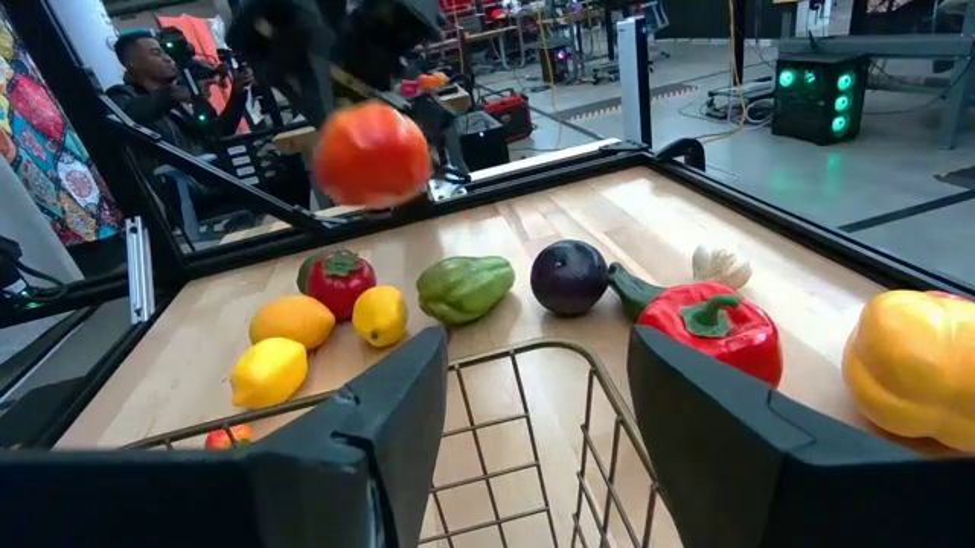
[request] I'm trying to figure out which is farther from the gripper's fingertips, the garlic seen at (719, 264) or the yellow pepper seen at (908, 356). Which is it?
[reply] the garlic
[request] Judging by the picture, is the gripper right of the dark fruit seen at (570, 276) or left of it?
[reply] left
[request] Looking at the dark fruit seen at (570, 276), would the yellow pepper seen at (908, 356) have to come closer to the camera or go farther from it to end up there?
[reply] farther
